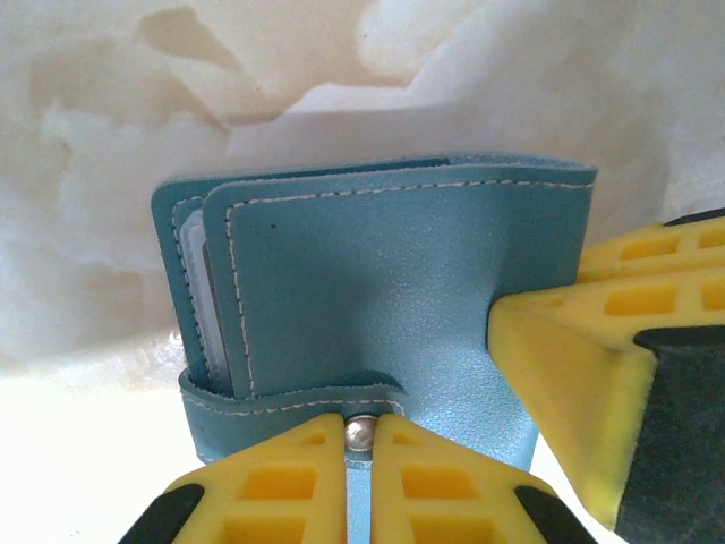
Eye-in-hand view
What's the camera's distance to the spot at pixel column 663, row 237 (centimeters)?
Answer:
Estimated at 8.9 centimetres.
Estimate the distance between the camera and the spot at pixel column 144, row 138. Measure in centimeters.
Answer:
The depth is 7.8 centimetres.
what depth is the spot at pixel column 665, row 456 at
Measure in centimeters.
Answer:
Somewhere near 5.9 centimetres.
